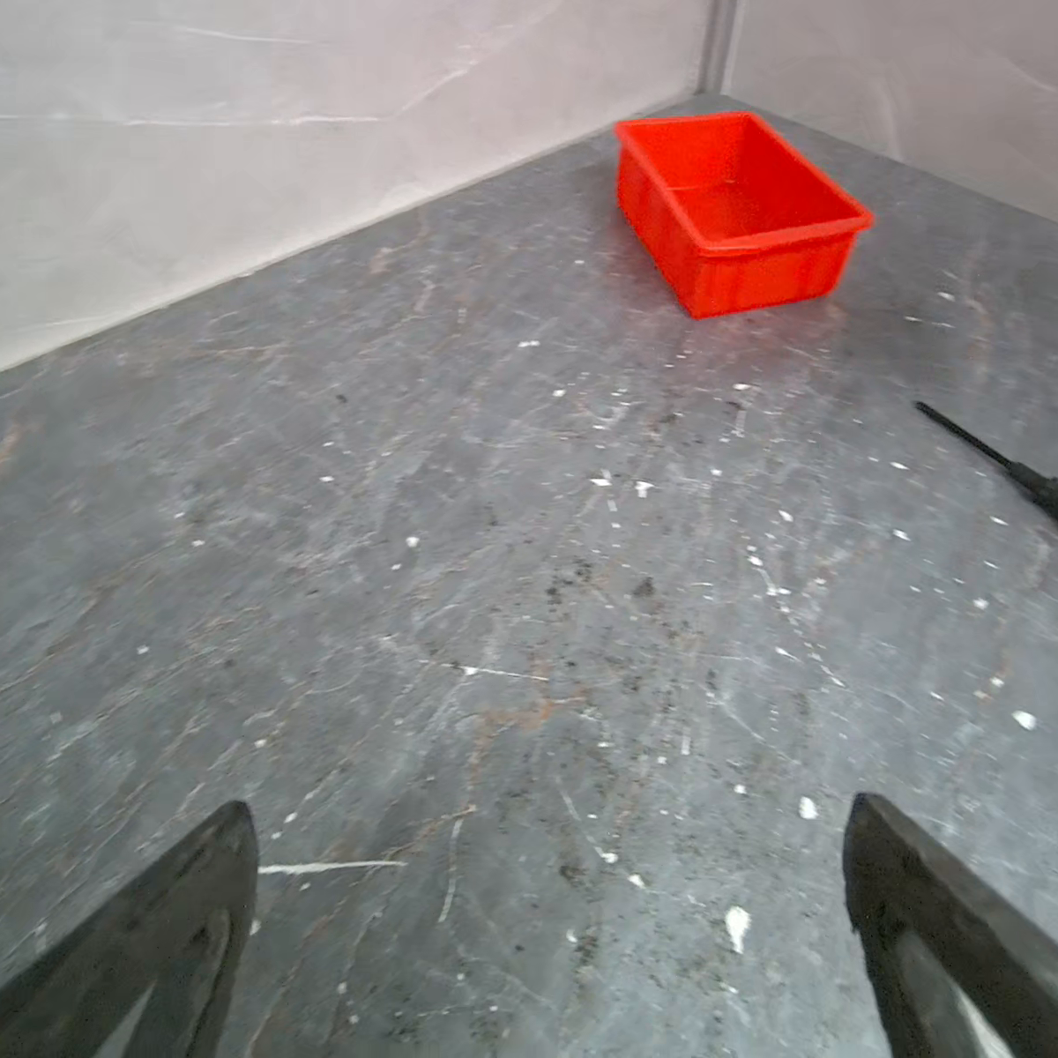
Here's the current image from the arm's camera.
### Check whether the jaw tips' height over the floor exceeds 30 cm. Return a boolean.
False

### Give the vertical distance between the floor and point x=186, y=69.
12.9 cm

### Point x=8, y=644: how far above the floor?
0.0 cm

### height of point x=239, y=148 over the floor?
7.8 cm

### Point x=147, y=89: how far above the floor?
12.4 cm

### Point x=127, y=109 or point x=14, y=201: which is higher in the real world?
Point x=127, y=109

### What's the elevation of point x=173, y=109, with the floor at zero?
11.0 cm

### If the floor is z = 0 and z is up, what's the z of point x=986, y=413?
0.0 cm

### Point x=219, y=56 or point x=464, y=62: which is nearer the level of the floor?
Point x=464, y=62

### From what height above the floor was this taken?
25.9 cm

